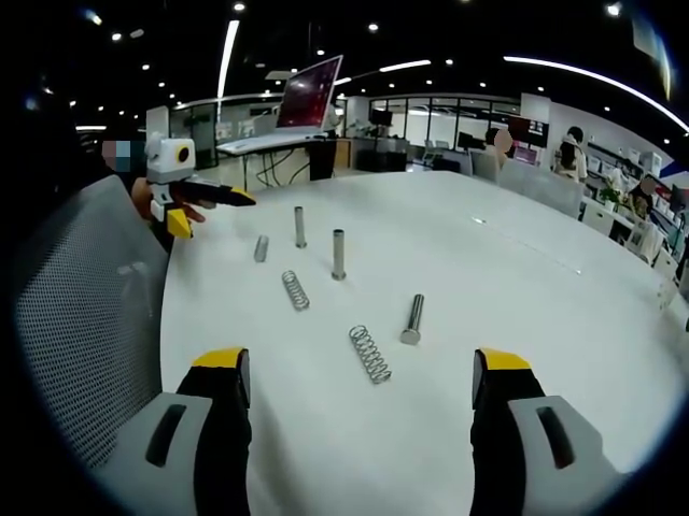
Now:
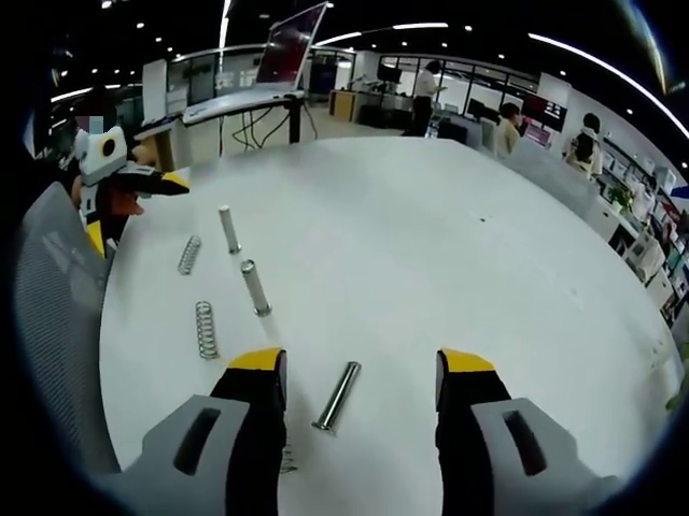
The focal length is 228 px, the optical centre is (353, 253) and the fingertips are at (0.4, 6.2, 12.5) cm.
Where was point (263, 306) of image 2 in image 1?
[341, 272]
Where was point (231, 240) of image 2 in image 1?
[300, 236]
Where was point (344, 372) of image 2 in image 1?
[414, 300]
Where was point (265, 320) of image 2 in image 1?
[342, 283]
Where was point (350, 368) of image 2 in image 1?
[417, 298]
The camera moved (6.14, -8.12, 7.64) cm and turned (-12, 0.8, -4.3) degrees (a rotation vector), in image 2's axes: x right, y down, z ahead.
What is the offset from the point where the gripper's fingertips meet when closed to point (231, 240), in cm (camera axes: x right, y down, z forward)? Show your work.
In image 1: (300, 236)
Lens distortion: too large to triangulate
Depth by eye ≈ 23.0 cm
Right of the camera ≈ -13.6 cm
Down from the camera ≈ -1.5 cm
Offset = (right, down, depth) - fingertips = (-13.6, -1.5, 23.0) - (0.4, 6.2, 12.5) = (-14.0, -7.7, 10.5) cm
Between the fingers? no
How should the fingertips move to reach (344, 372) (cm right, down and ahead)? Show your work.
In image 1: (414, 300)
Lens distortion: too large to triangulate
Depth by eye ≈ 15.2 cm
Right of the camera ≈ -0.7 cm
Down from the camera ≈ 8.8 cm
Offset = (right, down, depth) - fingertips = (-0.7, 8.8, 15.2) - (0.4, 6.2, 12.5) = (-1.1, 2.6, 2.7) cm
Between the fingers? no
